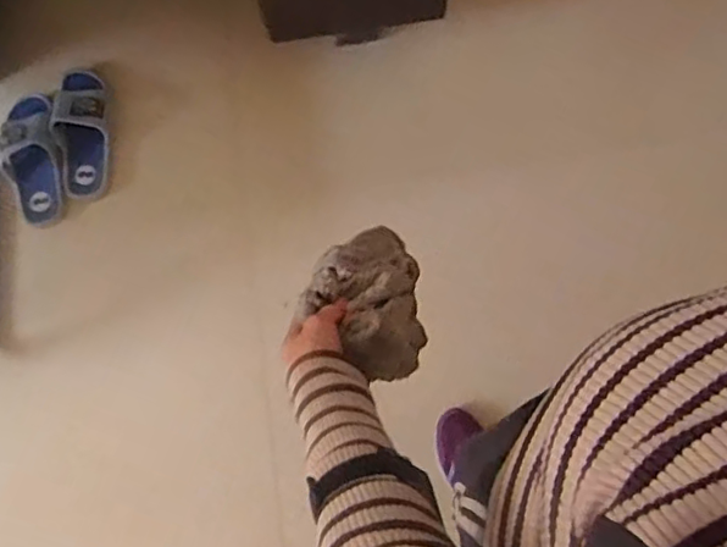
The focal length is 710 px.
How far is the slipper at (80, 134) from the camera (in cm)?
136.4
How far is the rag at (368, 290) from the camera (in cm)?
64.5
